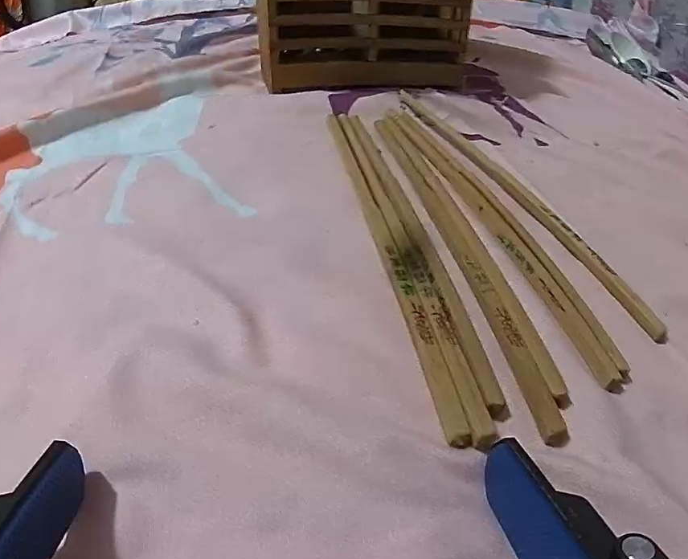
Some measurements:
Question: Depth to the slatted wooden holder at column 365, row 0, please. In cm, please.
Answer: 28.6 cm

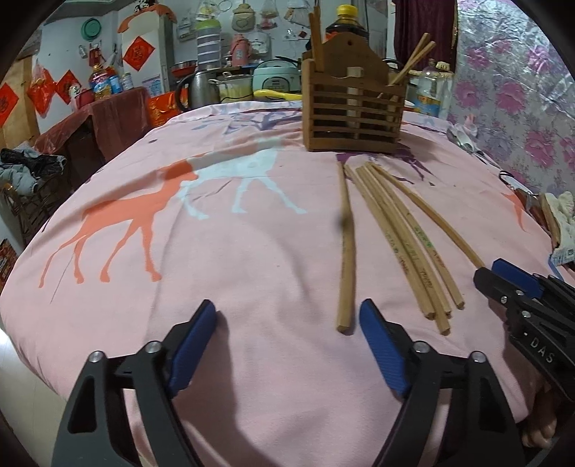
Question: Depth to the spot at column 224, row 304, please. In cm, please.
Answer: 12.2 cm

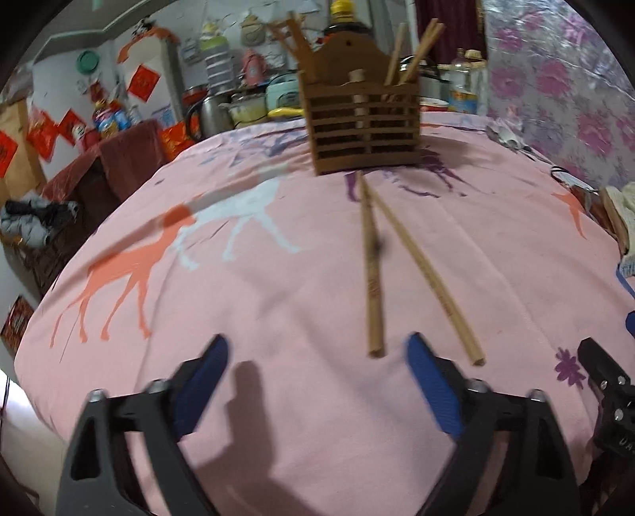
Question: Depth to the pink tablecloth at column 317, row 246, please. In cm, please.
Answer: 18.4 cm

